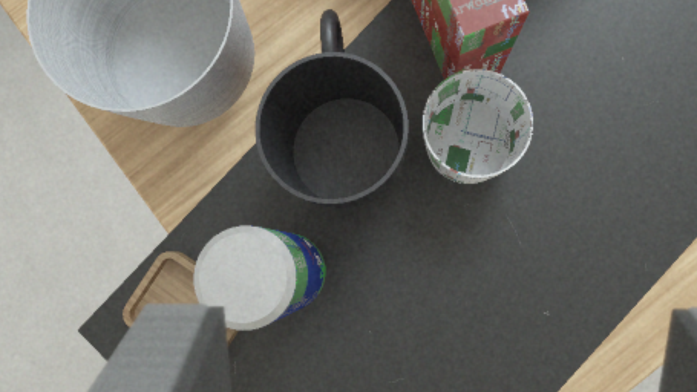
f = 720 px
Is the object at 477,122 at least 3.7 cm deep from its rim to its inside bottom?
Yes.
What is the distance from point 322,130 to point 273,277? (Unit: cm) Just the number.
16.2
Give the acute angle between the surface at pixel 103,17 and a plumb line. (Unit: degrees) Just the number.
6
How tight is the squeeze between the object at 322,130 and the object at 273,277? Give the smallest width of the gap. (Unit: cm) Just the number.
2.3
